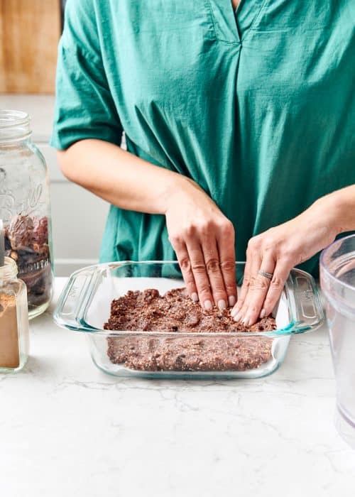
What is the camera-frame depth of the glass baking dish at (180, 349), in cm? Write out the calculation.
Edges: (53, 315), (321, 324)
Physical size parallel to the image plane ≈ 35.8 cm
Size in the image = √((321 - 53)² + (324 - 315)²) = 268 px
Focal length ≈ 630 px
Distance from the camera = focal length · physical size / size in the image = 630 · 35.8 / 268 = 84.2 cm
